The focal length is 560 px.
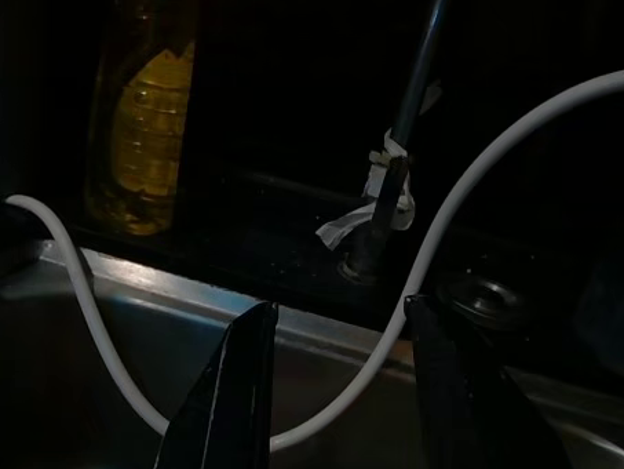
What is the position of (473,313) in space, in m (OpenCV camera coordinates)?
(0.130, 0.063, 0.451)

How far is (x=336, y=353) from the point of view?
0.419 meters

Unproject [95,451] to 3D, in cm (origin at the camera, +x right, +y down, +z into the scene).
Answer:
(-17.2, 17.2, 43.3)

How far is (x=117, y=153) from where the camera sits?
0.447 metres

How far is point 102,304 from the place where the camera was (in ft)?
1.380

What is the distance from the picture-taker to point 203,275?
43.4cm

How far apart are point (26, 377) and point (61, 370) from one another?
0.024 metres

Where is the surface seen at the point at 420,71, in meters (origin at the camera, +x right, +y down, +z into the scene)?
(0.078, -0.118, 0.397)

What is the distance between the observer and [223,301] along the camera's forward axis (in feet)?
1.396

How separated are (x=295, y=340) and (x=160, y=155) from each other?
18.3cm

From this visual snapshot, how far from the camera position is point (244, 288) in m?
0.428

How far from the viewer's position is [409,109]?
411 mm

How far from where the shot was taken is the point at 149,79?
0.424m

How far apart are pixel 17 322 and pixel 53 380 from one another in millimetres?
53

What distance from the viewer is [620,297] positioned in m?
0.422

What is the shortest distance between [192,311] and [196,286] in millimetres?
20

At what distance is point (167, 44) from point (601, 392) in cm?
42.6

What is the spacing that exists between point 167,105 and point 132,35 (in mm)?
57
